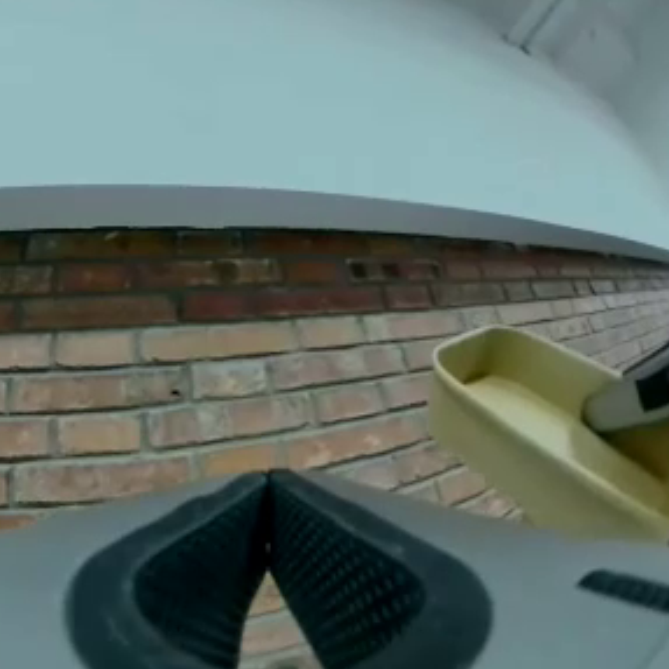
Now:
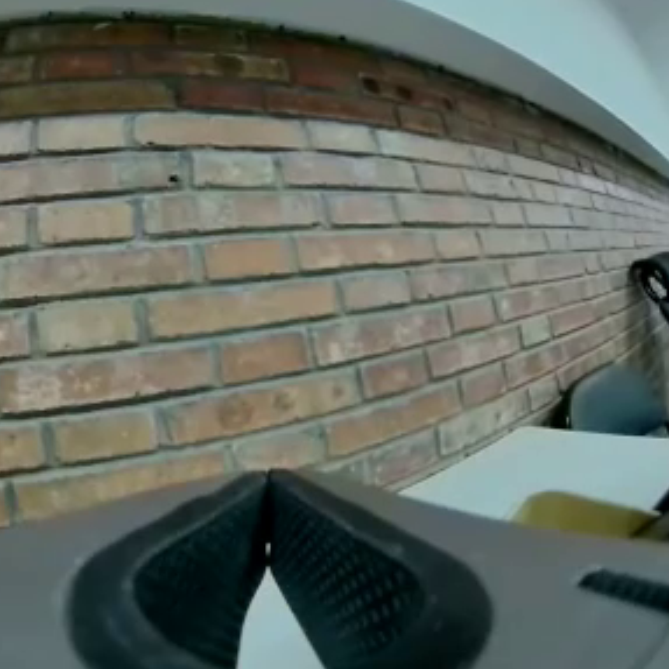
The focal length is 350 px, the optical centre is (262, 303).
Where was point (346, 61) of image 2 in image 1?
[334, 250]
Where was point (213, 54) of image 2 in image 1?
[211, 262]
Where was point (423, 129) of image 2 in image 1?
[410, 305]
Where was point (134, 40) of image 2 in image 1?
[140, 251]
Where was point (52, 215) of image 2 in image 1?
[70, 428]
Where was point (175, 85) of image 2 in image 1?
[177, 297]
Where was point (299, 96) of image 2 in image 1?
[290, 296]
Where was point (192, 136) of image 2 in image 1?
[191, 350]
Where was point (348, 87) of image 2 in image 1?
[336, 277]
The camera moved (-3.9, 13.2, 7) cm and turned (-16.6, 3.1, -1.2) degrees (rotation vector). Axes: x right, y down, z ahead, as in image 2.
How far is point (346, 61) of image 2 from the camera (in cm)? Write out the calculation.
In image 1: (334, 250)
Lens distortion: too large to triangulate
Depth by eye ~ 51.2 cm
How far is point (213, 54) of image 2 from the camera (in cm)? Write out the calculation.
In image 1: (211, 262)
Lens distortion: too large to triangulate
Depth by eye ~ 43.8 cm
